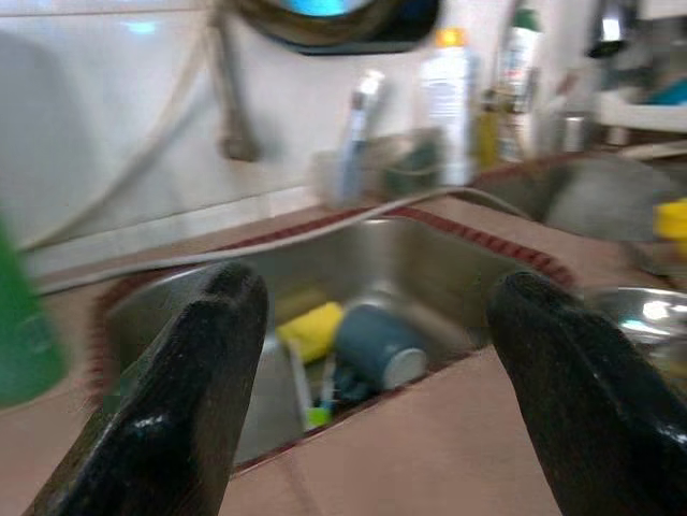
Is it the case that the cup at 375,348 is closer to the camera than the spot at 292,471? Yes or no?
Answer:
No.
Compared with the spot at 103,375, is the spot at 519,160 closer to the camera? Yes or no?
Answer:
No.
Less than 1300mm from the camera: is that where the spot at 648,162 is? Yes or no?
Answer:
Yes.
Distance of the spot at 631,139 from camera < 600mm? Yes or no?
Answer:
No.
